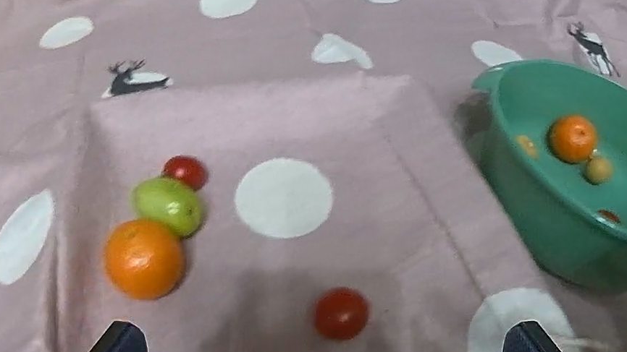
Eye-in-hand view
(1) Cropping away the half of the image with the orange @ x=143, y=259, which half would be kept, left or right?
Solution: right
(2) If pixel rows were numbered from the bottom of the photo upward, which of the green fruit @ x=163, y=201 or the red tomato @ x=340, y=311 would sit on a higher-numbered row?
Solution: the green fruit
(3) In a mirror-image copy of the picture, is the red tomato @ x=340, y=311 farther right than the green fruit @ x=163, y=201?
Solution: no
